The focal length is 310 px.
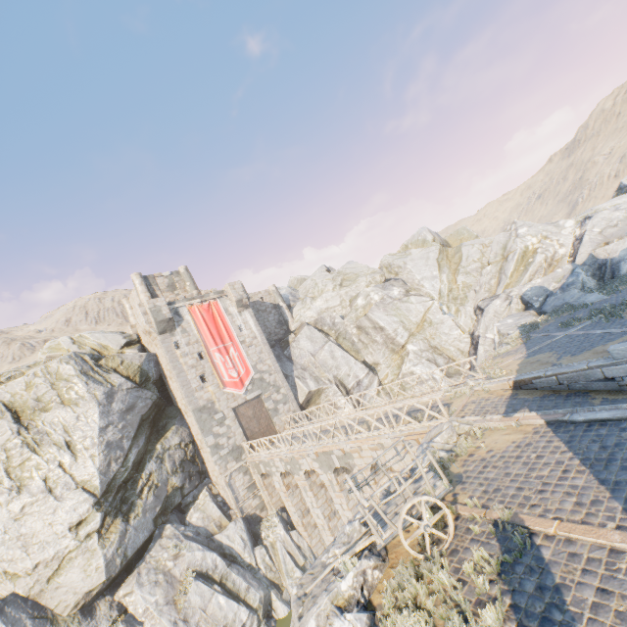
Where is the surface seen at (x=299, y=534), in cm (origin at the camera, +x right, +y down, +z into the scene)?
(-101, 1573, 2233)

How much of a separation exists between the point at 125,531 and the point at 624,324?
2802cm

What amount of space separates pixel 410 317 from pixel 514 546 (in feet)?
89.9

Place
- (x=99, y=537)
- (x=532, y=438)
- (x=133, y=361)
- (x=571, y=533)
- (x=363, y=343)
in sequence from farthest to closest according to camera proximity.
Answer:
(x=363, y=343) → (x=133, y=361) → (x=99, y=537) → (x=532, y=438) → (x=571, y=533)

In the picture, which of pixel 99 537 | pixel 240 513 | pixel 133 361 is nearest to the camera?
pixel 99 537

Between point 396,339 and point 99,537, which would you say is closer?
point 99,537

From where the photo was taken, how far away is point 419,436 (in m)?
13.1

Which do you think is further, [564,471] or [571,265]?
[571,265]

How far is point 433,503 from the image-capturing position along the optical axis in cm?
685

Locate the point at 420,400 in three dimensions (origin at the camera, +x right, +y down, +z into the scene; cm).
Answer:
(433, 350, 1264)

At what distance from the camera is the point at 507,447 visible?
9.02 metres

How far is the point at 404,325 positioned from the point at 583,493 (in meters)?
26.4

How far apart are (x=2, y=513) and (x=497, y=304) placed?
3607 cm

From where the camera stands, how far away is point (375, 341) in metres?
33.5

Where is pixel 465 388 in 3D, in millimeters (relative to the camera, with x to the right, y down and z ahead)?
(7012, 3450, 14430)

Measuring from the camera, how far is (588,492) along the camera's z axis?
20.4 feet

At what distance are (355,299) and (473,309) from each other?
12.4 m

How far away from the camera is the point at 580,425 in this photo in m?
8.34

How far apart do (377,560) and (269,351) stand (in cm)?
2424

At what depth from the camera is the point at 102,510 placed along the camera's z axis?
1828cm

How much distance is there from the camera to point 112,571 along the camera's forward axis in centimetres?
1731

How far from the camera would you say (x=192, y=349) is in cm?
2606

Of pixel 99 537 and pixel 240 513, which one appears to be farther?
pixel 240 513
